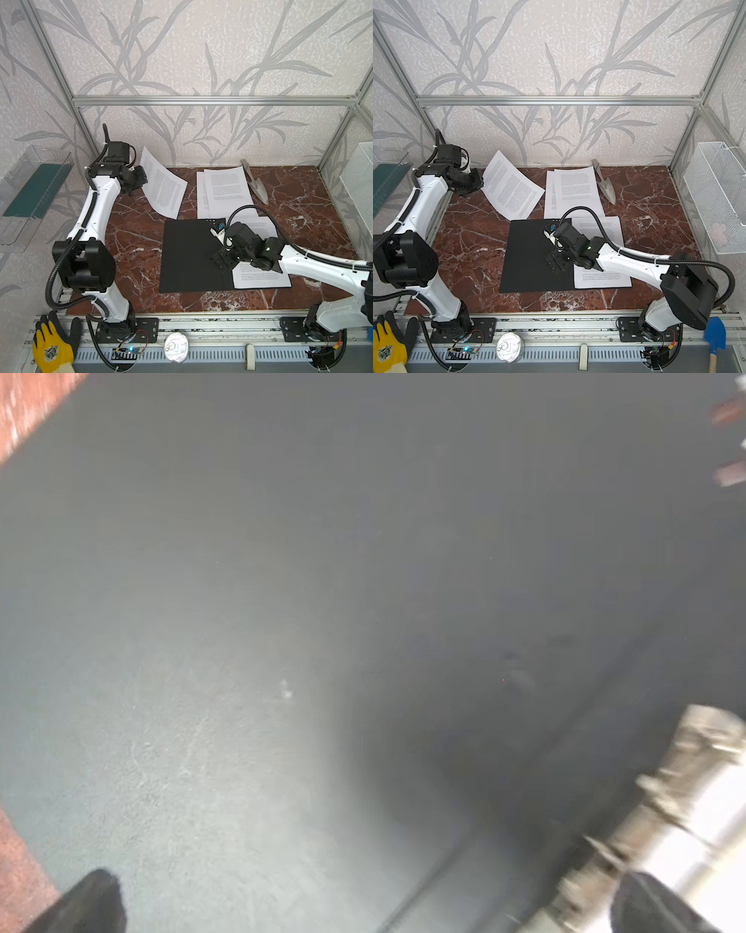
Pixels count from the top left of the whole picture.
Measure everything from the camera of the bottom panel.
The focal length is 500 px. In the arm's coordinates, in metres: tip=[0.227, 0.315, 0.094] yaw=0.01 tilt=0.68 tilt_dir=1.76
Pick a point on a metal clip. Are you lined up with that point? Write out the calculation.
Metal clip: pixel (662, 807)
Spot straight below the gripper: (391, 816)
Offset right in the picture: about 0.084 m
Offset up in the picture: about 0.005 m
Picture right, in the arm's axes = (cos(yaw), sin(yaw)) = (cos(0.01), sin(0.01)) = (1.000, 0.010)
Picture up, in the arm's axes = (-sin(yaw), cos(yaw)) = (-0.010, 1.000)
Move = offset right * picture right + offset up * picture up = 0.084 * (1.000, 0.010) + 0.005 * (-0.010, 1.000) = (0.084, 0.006) m
Goal = tip + move = (0.227, 0.315) + (0.084, 0.006) = (0.311, 0.321) m
Distance to move = sqrt(0.084^2 + 0.006^2) = 0.084 m
Lined up (within 0.02 m)? 0.084 >= 0.02, so no
